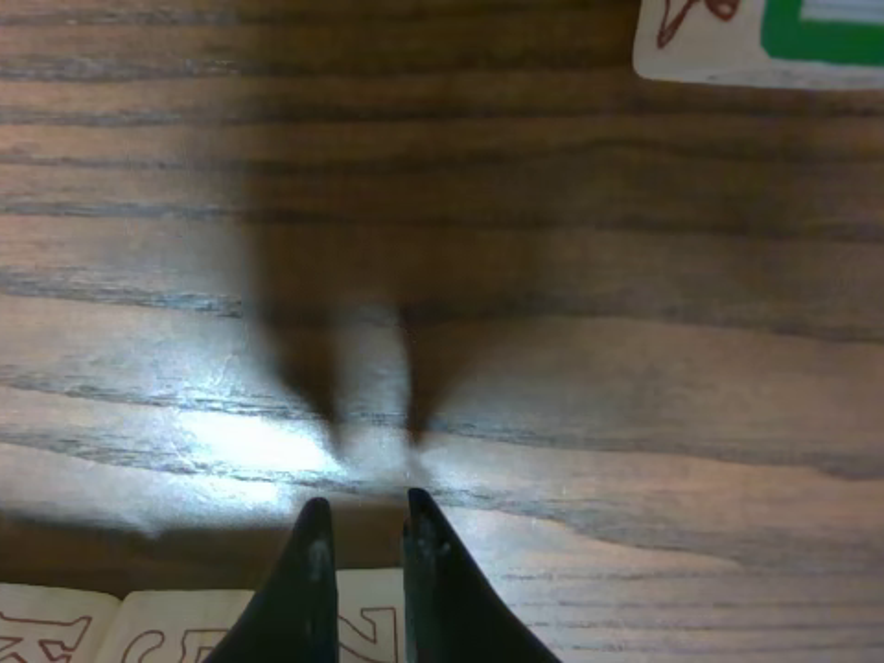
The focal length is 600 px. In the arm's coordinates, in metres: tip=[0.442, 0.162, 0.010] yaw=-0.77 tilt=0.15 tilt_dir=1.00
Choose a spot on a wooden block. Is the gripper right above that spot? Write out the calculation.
Wooden block: at (820, 45)
Going straight down, the gripper lands at: (355, 491)
Error right in the image ≈ 0.047 m
Error up in the image ≈ 0.071 m
Image right, in the arm's axes = (cos(yaw), sin(yaw)) = (cos(-0.77), sin(-0.77)) = (0.718, -0.696)
Image up, in the arm's axes = (-sin(yaw), cos(yaw)) = (0.696, 0.718)
Move = error right × image right + error up × image up = 0.047 × (0.718, -0.696) + 0.071 × (0.696, 0.718) = (0.083, 0.018) m
New position = tip + move = (0.442, 0.162) + (0.083, 0.018) = (0.525, 0.180) m
Length of the move = √(0.083² + 0.018²) = 0.085 m
Lined up (within 0.02 m)? 0.085 ≥ 0.02, so no
